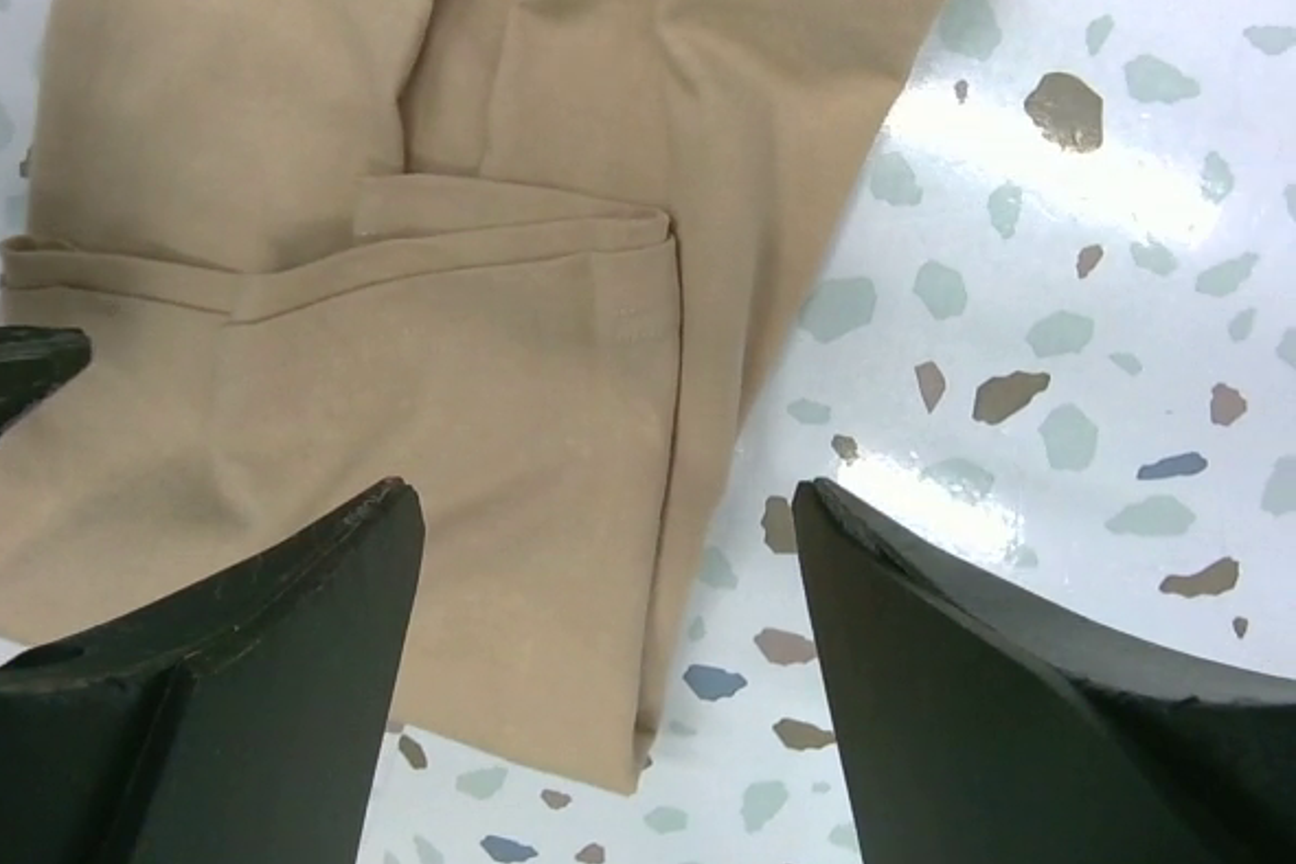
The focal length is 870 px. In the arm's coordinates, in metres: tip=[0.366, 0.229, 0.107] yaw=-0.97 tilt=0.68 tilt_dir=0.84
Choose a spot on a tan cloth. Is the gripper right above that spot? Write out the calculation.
Tan cloth: at (446, 161)
Going straight down, the gripper lands at: (666, 390)
Error right in the image: about -0.062 m
Error up in the image: about 0.060 m
Image right, in the arm's axes = (cos(yaw), sin(yaw)) = (cos(-0.97), sin(-0.97)) = (0.565, -0.825)
Image up, in the arm's axes = (-sin(yaw), cos(yaw)) = (0.825, 0.565)
Move = error right * image right + error up * image up = -0.062 * (0.565, -0.825) + 0.060 * (0.825, 0.565) = (0.014, 0.085) m
Goal = tip + move = (0.366, 0.229) + (0.014, 0.085) = (0.380, 0.314) m
Distance to move = sqrt(0.014^2 + 0.085^2) = 0.086 m
Lined up (within 0.02 m)? 0.086 >= 0.02, so no
